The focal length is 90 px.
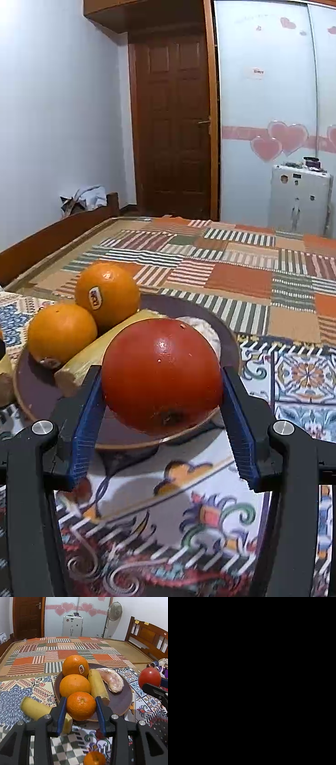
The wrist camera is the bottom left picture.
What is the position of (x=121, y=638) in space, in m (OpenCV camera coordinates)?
(0.794, -0.858, 1.672)

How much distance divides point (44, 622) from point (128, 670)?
1966 millimetres

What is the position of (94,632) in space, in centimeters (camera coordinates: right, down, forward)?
(26.5, -118.3, 204.3)

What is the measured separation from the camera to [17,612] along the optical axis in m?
1.450

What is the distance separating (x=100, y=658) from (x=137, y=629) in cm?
112.4

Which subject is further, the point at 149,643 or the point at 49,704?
the point at 149,643

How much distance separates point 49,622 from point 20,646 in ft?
3.745

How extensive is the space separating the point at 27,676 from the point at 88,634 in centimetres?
194.4

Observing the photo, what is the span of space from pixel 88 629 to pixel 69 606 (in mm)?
715

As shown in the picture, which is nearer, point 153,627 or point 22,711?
point 22,711

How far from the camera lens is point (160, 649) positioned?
3.135 feet

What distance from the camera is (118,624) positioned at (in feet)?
5.435

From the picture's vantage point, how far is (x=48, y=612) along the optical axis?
4.653 ft

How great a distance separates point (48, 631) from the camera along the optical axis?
1713 millimetres

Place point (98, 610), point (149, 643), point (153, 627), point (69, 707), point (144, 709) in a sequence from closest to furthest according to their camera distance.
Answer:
1. point (69, 707)
2. point (144, 709)
3. point (153, 627)
4. point (149, 643)
5. point (98, 610)

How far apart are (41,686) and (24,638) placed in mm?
2674

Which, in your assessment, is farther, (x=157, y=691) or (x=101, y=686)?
(x=101, y=686)

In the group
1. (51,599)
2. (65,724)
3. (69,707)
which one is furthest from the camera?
(51,599)

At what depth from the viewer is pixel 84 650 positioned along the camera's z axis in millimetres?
878

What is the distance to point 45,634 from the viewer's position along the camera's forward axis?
5.675 feet

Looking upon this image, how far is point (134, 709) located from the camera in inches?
8.28

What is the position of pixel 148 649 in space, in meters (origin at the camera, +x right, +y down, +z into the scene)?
(1.007, -0.463, 1.141)

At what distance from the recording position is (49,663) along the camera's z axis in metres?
0.647
